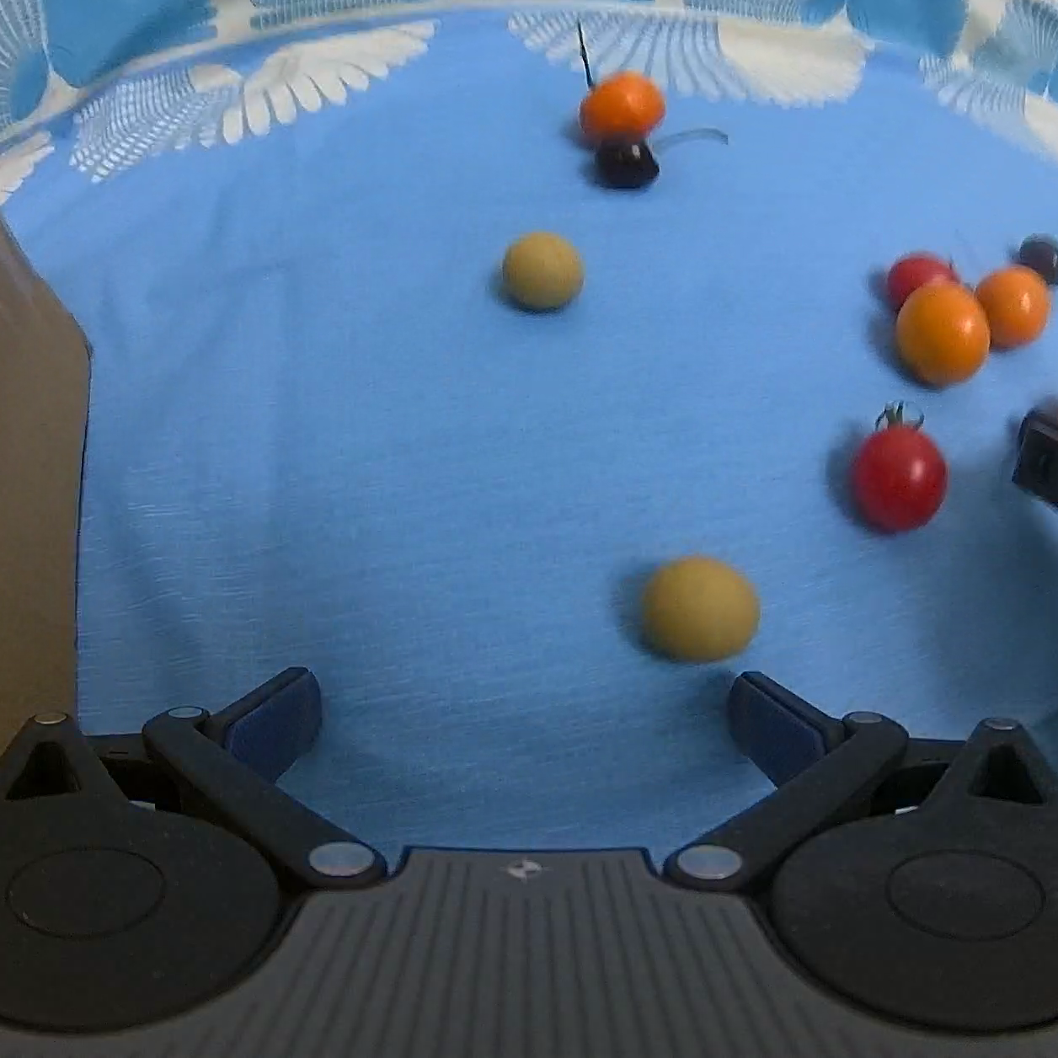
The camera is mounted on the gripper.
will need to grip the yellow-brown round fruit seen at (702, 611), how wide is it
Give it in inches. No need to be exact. About 1 inch.
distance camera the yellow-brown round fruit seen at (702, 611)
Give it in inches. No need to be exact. About 6 inches.
